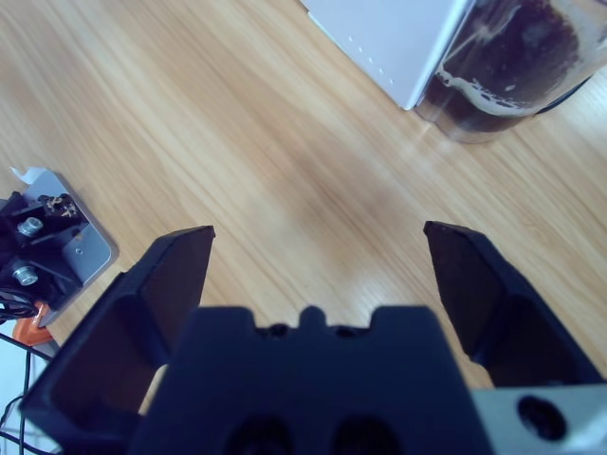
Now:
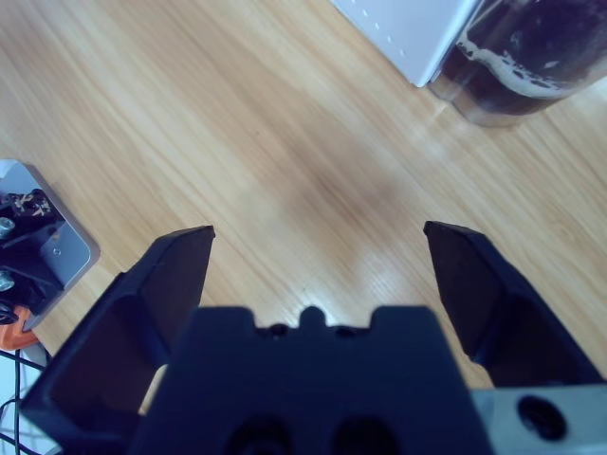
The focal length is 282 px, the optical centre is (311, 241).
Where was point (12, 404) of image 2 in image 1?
[19, 401]
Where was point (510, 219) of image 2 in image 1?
[490, 223]
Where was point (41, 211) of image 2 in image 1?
[68, 213]
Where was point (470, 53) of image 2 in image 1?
[447, 81]
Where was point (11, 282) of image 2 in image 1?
[35, 278]
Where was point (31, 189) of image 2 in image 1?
[60, 193]
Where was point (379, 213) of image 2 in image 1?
[374, 217]
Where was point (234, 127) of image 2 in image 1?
[247, 142]
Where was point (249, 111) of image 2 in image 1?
[261, 129]
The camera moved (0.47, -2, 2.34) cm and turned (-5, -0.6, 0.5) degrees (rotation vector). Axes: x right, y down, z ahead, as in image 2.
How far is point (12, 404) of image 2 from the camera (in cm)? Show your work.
Match in image 1: (19, 401)
Lens distortion: too large to triangulate
Depth by eye: about 25.6 cm
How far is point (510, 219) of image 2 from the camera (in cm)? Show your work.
Match in image 1: (490, 223)
Lens distortion: small
Corrected for the turn = (490, 223) rotated by (5, 0.6, -0.5) degrees = (496, 196)
Disparity in y = 196 - 219 = -23 px
Pixels from centre = 196 - 241 = -45 px
Depth = (focal length * move down - pixels from centre * move ahead) / disparity = (282 * (-2) - (-45) * 2.34) / (-23) = (-564 - (-105.3)) / (-23) = -458.7 / (-23) = 19.9 cm
